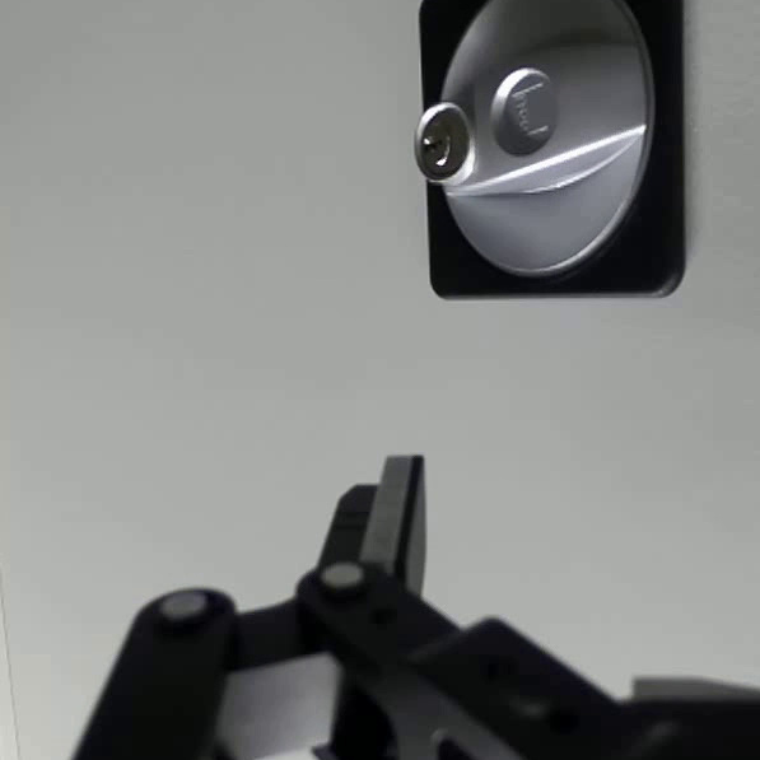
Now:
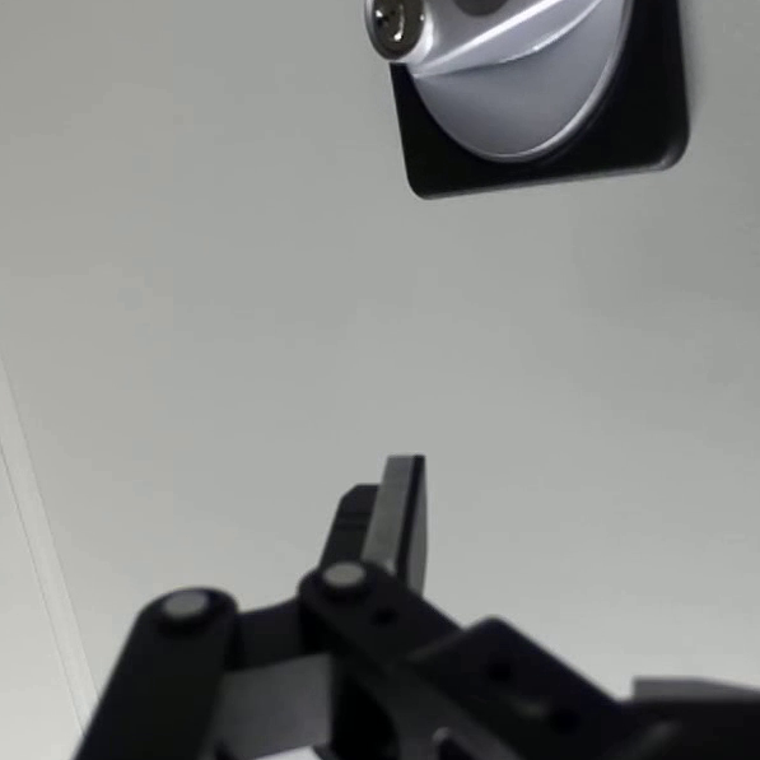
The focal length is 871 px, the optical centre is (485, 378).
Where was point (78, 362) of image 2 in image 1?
[59, 415]
